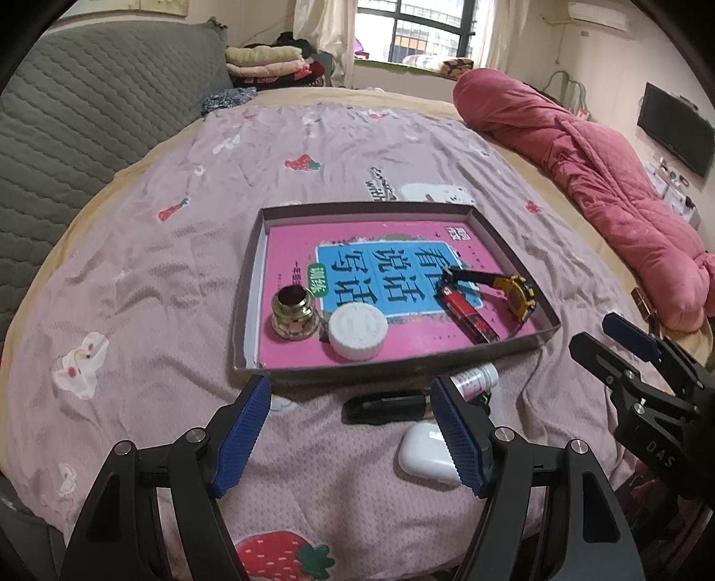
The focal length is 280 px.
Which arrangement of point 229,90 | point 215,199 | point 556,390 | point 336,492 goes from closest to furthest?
point 336,492 < point 556,390 < point 215,199 < point 229,90

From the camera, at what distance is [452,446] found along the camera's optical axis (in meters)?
0.086

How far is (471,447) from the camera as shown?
0.071m

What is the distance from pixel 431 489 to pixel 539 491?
0.101 meters

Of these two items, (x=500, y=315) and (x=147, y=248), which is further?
(x=147, y=248)

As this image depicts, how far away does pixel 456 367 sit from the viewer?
0.753 feet

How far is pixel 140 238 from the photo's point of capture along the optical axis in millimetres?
305

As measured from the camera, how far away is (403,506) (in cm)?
15.7

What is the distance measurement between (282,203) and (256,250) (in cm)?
13.7

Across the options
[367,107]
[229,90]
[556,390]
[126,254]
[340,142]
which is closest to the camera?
[556,390]

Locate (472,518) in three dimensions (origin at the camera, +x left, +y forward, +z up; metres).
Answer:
(-0.090, 0.149, -0.160)

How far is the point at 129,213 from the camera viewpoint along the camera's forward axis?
0.343 m

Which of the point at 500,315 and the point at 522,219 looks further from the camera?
the point at 522,219

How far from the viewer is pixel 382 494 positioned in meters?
0.164

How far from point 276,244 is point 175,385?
0.652 feet

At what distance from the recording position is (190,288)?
0.265 m

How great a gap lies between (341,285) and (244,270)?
9.8 cm

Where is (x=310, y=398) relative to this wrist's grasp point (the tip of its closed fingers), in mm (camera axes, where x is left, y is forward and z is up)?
(32, 73, -36)

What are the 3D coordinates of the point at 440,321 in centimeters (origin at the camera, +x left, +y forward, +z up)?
(-8.4, 25.7, -1.4)

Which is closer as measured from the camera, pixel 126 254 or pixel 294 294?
pixel 294 294

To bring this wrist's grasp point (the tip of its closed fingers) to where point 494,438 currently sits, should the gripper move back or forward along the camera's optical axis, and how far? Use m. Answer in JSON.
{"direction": "back", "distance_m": 0.060}

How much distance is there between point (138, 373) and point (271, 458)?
146 mm

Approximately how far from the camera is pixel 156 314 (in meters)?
0.239

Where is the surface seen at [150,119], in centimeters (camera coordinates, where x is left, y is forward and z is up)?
(67.4, 56.9, 62.3)

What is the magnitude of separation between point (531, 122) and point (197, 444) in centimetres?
114.8

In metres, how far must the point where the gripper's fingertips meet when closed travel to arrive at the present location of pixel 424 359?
0.090

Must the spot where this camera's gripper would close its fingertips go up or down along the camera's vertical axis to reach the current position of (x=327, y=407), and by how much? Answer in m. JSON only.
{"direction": "down", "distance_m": 0.042}
